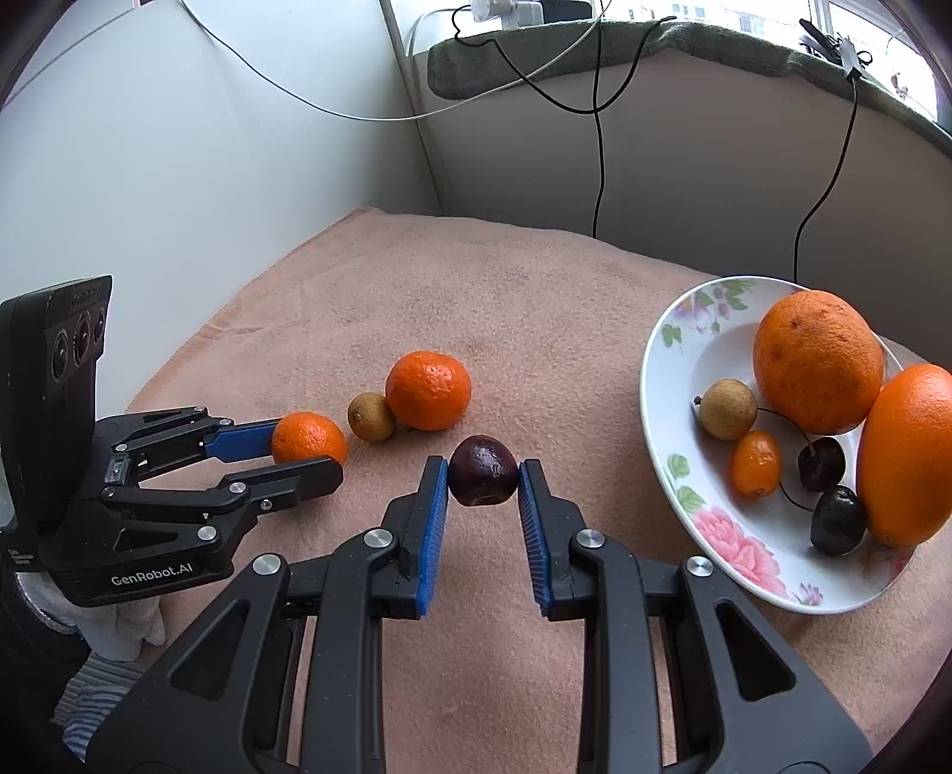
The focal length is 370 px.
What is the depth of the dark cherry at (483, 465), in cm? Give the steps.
Physical size ≈ 2.4 cm
Endpoints: (483, 434), (483, 505)
Size in the image = 505 − 434 = 71 px
Depth = focal length × physical size / size in the image = 370 × 2.4 / 71 = 12.5 cm
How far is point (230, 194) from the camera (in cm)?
27.8
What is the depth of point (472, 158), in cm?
42.7
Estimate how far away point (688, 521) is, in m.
0.096
